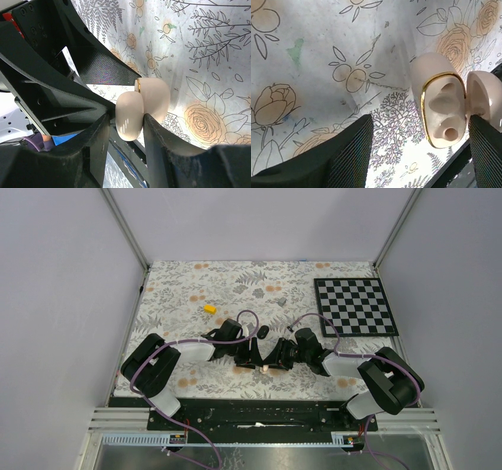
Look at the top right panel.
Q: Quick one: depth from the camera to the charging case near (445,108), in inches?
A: 5.7
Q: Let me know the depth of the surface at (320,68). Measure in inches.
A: 5.1
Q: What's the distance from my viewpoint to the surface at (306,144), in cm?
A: 14.4
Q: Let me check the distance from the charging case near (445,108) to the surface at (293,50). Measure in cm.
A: 7.8
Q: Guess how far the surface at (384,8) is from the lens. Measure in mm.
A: 136
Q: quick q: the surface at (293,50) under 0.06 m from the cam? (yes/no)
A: no
